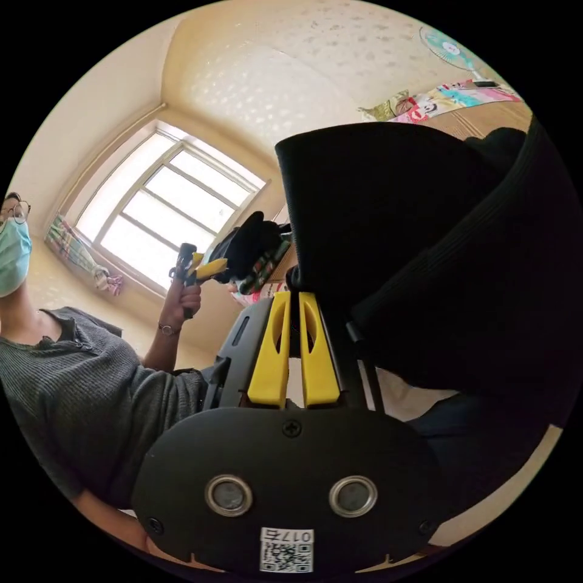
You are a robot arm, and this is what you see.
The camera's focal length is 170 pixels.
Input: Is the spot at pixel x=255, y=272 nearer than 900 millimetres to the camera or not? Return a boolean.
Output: true
